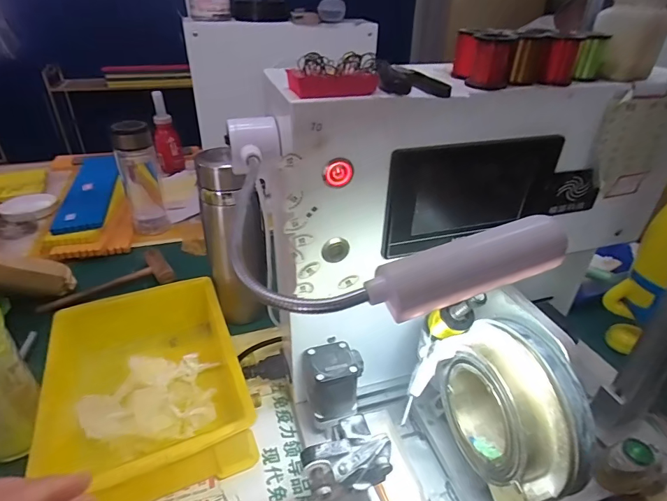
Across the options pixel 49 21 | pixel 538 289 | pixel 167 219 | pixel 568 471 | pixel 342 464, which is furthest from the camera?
pixel 49 21

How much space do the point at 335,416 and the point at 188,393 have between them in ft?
0.554

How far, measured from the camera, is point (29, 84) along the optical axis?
74.71 inches

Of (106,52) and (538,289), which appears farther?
(106,52)

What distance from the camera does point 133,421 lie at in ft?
1.317

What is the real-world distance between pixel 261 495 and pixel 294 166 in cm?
30.7

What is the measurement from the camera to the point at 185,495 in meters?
0.376

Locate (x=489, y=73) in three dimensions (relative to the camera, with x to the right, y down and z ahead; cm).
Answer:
(10.3, -11.6, 26.8)

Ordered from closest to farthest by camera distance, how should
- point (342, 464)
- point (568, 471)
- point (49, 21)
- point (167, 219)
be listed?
1. point (568, 471)
2. point (342, 464)
3. point (167, 219)
4. point (49, 21)

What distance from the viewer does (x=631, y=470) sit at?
0.355 meters

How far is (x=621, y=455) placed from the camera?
36.8 cm

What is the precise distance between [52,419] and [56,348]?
0.085 metres

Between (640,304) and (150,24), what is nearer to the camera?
(640,304)

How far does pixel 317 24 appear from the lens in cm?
73.5

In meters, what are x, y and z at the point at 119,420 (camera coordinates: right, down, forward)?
(-0.214, 0.170, 0.406)

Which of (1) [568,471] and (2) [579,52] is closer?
(1) [568,471]

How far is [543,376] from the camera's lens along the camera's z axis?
0.817ft

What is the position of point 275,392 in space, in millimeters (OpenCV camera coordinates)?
(-67, 164, 471)

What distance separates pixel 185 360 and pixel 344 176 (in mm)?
331

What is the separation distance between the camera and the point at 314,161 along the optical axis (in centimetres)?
25.8

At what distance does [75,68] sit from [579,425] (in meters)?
2.370

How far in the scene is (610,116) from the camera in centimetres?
30.5

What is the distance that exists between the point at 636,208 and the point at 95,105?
6.506ft
